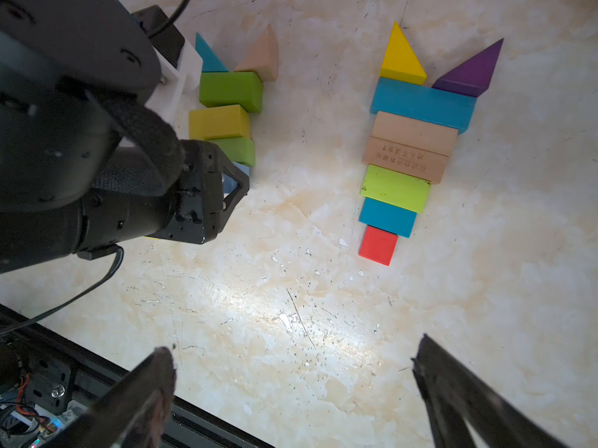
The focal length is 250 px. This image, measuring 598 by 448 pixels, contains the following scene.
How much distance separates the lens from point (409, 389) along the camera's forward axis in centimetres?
26.4

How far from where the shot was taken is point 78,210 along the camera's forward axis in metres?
0.12

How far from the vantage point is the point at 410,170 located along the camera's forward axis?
0.24 metres

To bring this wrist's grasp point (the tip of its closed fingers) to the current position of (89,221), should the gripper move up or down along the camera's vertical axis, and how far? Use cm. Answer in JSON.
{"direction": "up", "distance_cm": 4.9}

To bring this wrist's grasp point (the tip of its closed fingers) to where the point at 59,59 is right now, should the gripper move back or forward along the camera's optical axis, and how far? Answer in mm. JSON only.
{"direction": "back", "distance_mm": 34}

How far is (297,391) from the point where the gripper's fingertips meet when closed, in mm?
229

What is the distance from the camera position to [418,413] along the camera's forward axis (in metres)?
0.26

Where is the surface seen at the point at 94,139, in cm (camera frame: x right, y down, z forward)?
(-7.0, -2.7, 8.4)

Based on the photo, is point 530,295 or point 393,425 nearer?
point 530,295

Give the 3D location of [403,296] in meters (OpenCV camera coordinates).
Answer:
(0.107, 0.069, 0.262)

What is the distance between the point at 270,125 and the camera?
0.28 metres

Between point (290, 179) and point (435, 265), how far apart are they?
0.17 meters

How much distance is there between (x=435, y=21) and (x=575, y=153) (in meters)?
0.17

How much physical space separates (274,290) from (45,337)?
34.4cm

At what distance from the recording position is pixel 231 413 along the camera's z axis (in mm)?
303

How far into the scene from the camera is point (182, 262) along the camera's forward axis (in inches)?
12.13

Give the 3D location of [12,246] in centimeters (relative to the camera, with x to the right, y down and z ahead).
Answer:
(-11.9, 0.9, 10.2)

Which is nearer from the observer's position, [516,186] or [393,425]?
[516,186]

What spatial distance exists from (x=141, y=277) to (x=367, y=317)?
0.915 ft

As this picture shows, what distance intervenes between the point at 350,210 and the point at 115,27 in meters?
0.23

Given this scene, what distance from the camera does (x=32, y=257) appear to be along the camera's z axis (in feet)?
0.37

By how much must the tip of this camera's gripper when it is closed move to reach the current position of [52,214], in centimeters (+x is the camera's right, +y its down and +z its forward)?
(-10.9, -5.2, 1.4)

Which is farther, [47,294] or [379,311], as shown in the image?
[47,294]

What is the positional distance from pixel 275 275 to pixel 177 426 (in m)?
0.22

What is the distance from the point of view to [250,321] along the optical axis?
29.5 cm
